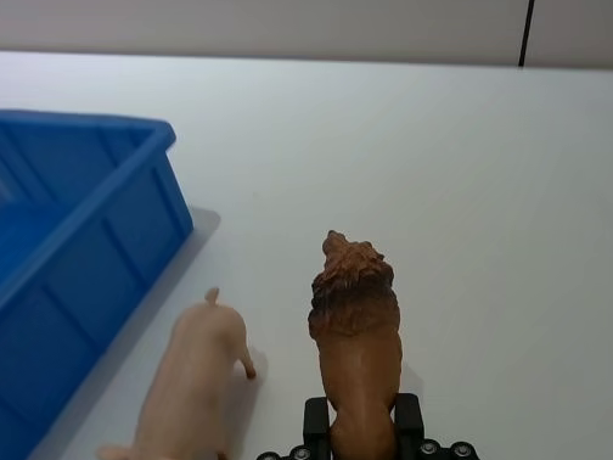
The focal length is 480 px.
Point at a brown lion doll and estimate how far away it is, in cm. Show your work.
Pixel: (358, 331)
Opposite edges: (319, 372), (402, 367)
Apparent size = √((402 − 319)² + (372 − 367)²) = 83 px
True size ≈ 2.9 cm
Depth = focal length × true size ÷ apparent size = 480 × 2.9 ÷ 83 = 16.8 cm
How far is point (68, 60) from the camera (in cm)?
53.5
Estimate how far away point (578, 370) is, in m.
0.23
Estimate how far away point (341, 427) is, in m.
0.16
